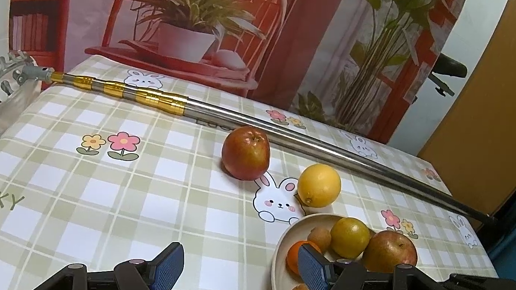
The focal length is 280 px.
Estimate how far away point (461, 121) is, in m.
0.59
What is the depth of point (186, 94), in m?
0.47
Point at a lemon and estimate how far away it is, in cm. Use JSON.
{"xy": [319, 184], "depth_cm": 32.5}
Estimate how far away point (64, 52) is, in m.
0.56
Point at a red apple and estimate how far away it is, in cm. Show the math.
Position in the image: (245, 153)
Endpoints: (245, 125), (245, 180)
Apparent size = 180 - 125 = 55 px
Real size ≈ 6.7 cm
Distance = focal length · real size / apparent size = 280 · 6.7 / 55 = 34.1 cm
